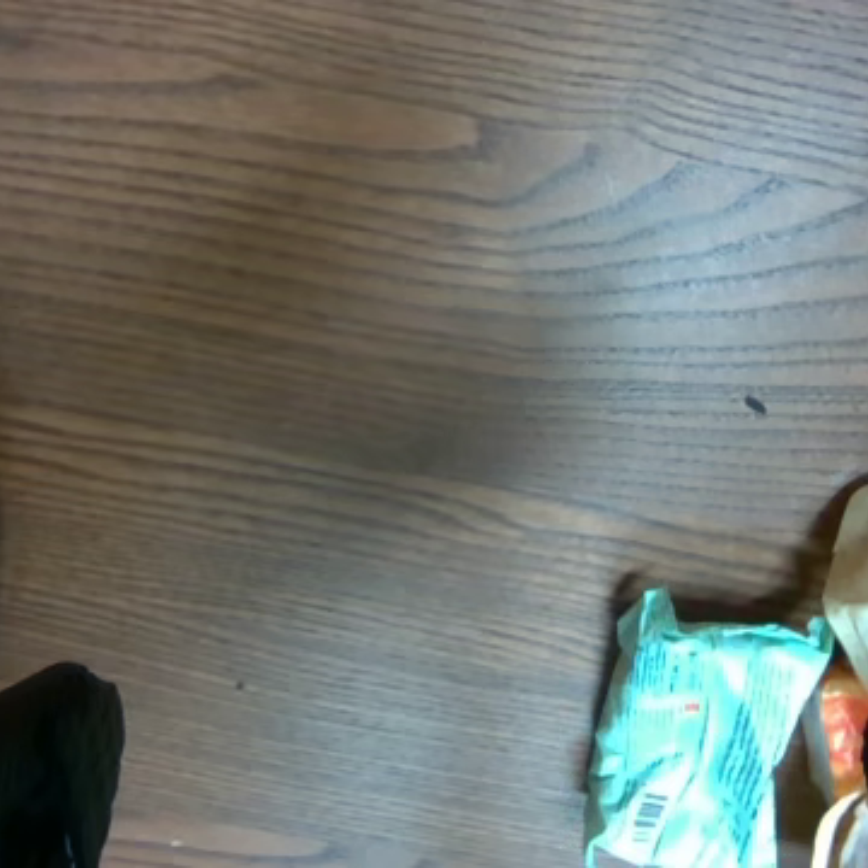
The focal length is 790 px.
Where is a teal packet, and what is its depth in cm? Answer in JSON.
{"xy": [714, 683], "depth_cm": 26.5}
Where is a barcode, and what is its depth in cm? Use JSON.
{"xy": [644, 823], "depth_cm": 28.7}
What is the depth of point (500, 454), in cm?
28.0
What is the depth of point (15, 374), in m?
0.275
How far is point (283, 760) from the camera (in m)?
0.310
